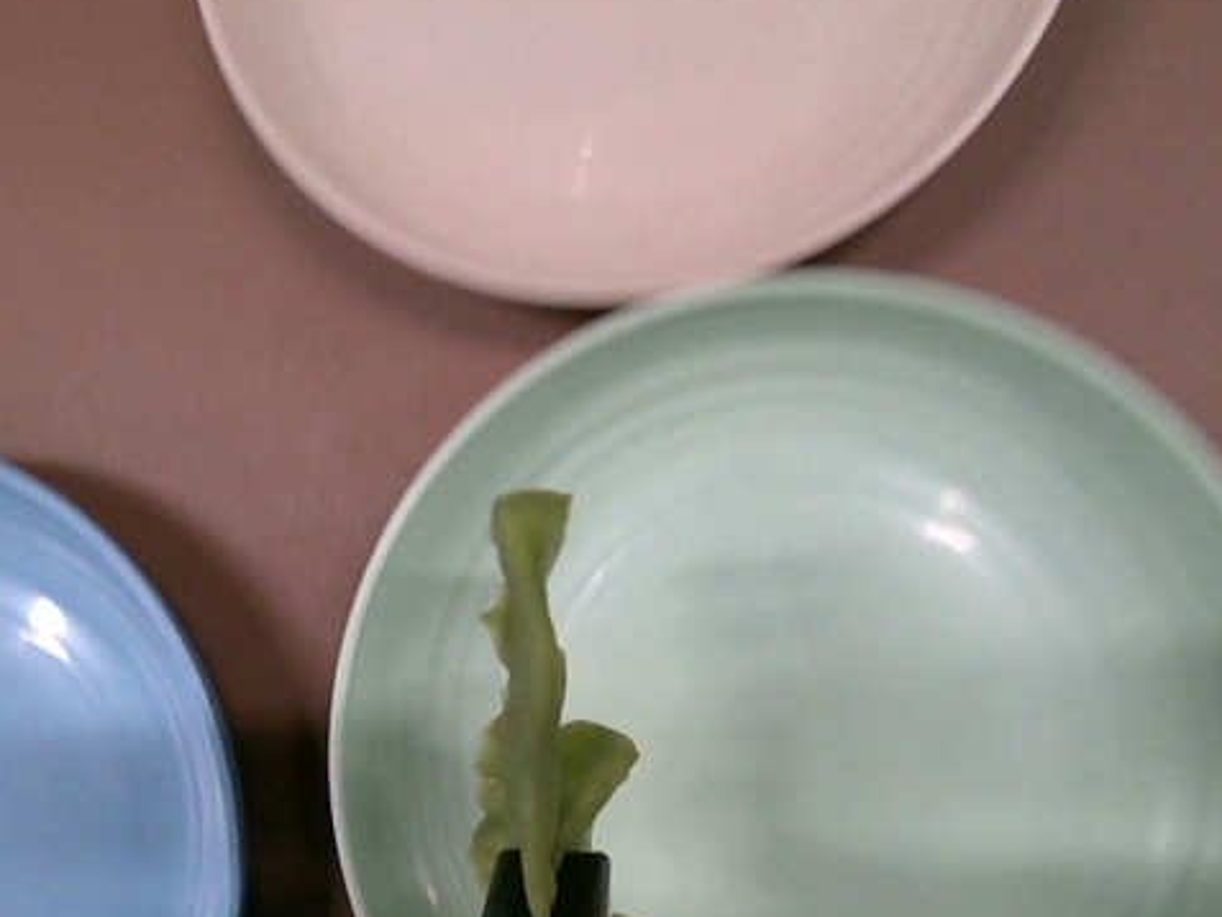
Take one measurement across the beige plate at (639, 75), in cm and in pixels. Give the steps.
True span ~ 16.6 cm
Edge pixels: (244, 113), (987, 113)
Apparent span = 987 - 244 = 743 px
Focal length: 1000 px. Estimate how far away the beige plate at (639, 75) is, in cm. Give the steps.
Depth = focal length * true span / apparent span = 1000 * 16.6 / 743 = 22.3 cm
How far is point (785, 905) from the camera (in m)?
0.224
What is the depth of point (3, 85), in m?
0.275
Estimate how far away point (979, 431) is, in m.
0.221
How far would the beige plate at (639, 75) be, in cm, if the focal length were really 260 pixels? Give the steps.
Depth = focal length * true span / apparent span = 260 * 16.6 / 743 = 5.8 cm
